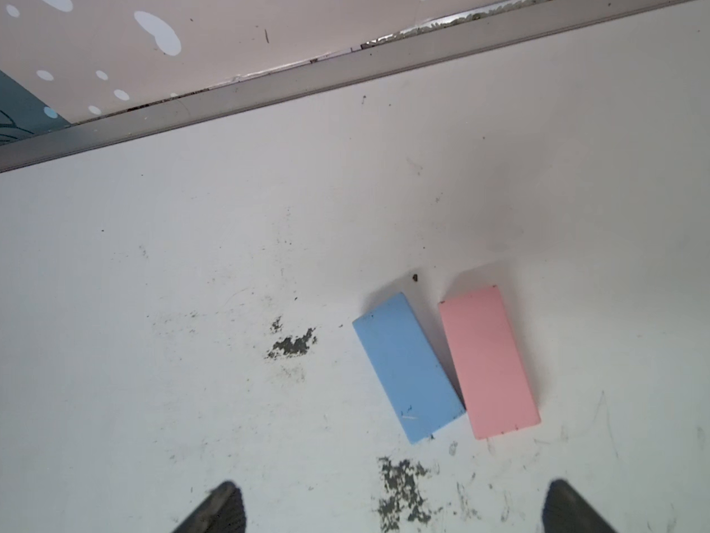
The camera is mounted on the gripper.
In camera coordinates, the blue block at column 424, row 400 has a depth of 17.3 centimetres.
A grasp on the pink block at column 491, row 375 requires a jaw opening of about 2.9 centimetres.
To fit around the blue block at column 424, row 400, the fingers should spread 2.8 centimetres.
